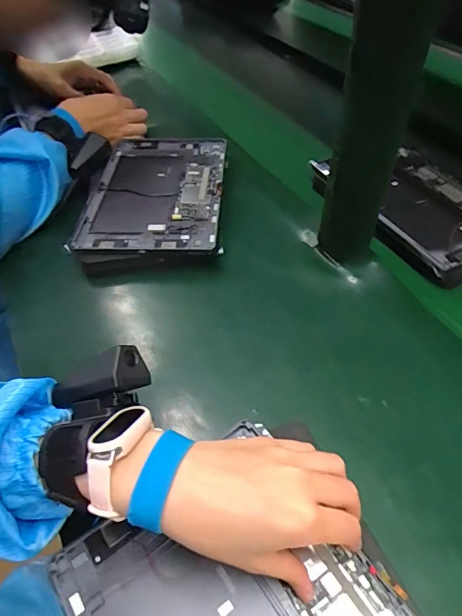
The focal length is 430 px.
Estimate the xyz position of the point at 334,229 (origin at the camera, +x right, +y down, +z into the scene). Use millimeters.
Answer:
(117, -88, 484)

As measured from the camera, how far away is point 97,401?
28.2cm

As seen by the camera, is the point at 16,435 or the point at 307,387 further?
the point at 307,387

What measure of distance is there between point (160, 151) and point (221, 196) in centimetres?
14.0

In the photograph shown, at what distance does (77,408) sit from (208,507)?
0.12 meters

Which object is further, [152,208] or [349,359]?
[152,208]

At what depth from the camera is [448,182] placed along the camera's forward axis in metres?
0.57

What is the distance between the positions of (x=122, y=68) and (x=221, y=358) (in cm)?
73.8

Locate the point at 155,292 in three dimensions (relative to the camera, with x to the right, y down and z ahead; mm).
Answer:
(-86, -17, 484)

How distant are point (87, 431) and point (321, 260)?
34.0 cm

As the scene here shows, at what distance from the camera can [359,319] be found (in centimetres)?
44.4

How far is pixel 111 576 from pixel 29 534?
0.06 meters

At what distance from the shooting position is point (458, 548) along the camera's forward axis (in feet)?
1.02

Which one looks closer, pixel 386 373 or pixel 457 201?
pixel 386 373

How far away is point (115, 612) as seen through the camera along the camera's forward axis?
26.7cm

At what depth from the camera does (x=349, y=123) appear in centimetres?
38.9

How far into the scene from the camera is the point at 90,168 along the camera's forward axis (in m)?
0.59

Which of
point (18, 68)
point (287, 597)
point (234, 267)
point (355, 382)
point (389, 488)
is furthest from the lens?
point (18, 68)

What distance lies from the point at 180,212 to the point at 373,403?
312 millimetres

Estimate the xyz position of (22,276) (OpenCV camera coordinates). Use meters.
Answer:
(-0.264, -0.039, 0.541)

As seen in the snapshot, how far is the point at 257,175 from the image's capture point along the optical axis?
0.56 metres

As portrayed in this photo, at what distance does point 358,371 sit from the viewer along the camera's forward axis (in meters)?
0.41

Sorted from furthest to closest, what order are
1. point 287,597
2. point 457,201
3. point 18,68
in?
point 18,68 → point 457,201 → point 287,597
